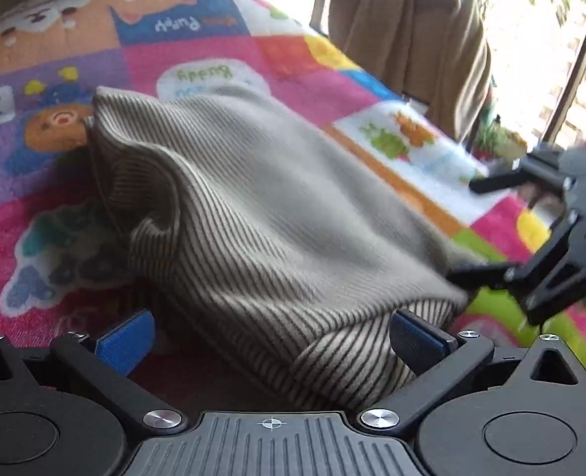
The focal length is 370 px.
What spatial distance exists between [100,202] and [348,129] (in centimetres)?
28.4

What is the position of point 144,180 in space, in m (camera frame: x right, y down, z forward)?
(-0.087, -0.033, 0.206)

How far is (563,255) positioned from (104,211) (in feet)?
1.00

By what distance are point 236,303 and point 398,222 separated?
143 mm

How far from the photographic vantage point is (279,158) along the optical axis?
0.873 ft

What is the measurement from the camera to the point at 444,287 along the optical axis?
0.21 m

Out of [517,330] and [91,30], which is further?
[91,30]

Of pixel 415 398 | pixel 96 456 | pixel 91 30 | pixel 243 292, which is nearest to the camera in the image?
pixel 96 456

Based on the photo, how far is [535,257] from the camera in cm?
18.7

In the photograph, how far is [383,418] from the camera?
0.208 ft

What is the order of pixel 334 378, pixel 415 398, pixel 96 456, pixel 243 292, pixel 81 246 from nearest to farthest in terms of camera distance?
pixel 96 456 → pixel 415 398 → pixel 334 378 → pixel 243 292 → pixel 81 246

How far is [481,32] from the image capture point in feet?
3.01

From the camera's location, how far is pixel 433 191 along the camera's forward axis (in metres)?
0.35

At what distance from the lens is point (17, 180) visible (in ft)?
0.78

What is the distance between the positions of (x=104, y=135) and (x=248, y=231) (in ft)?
0.43

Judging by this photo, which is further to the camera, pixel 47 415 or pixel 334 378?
pixel 334 378

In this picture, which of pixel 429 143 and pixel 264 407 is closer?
pixel 264 407

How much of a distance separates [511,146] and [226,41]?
5.677 ft

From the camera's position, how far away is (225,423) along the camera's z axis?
0.06m

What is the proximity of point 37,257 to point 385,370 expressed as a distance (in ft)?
0.69

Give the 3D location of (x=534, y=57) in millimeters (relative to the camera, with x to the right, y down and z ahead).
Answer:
(1347, -961, 1543)

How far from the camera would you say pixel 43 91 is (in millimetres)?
308

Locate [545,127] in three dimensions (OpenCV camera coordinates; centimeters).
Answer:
(143.4, -60.1, 167.8)
